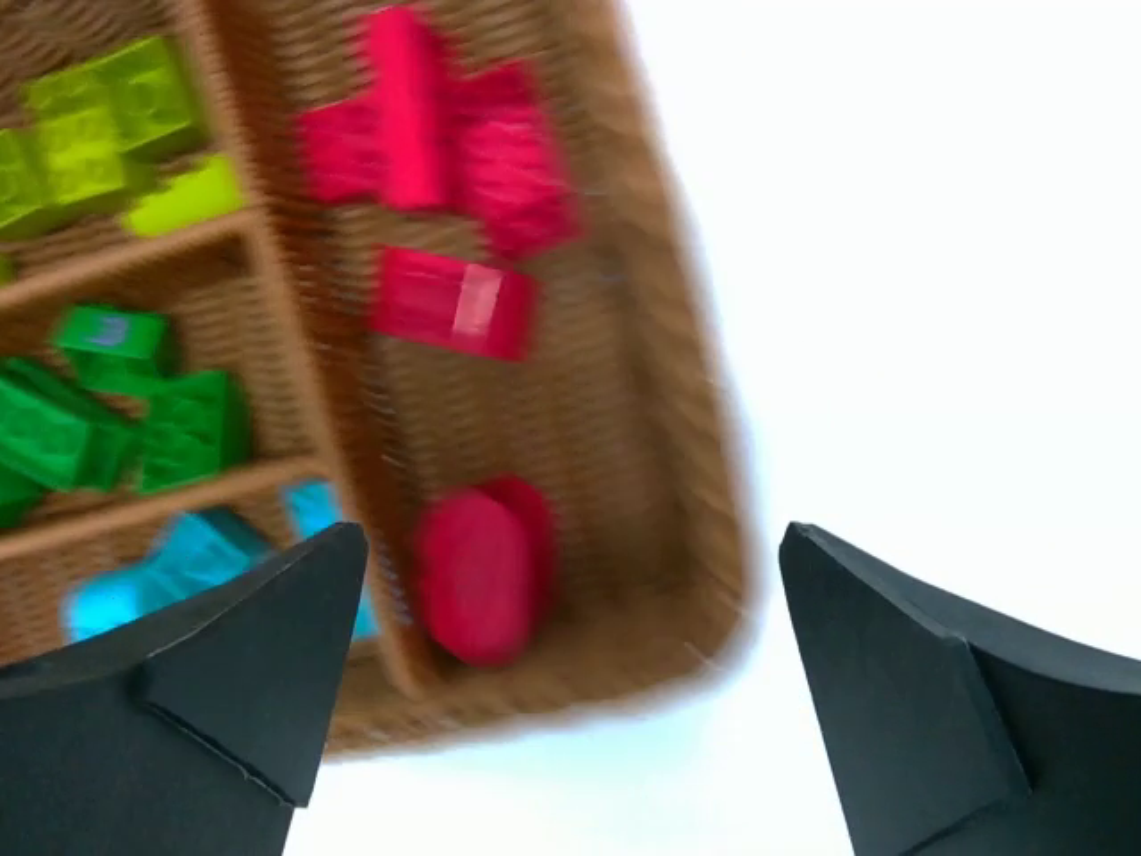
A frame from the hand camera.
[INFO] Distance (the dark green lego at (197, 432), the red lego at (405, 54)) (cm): 15.8
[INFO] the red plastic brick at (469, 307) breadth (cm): 3.0
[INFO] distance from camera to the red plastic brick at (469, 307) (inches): 9.6
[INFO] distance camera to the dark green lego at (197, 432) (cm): 26.8
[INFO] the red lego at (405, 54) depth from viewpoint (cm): 22.2
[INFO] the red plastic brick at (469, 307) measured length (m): 0.054
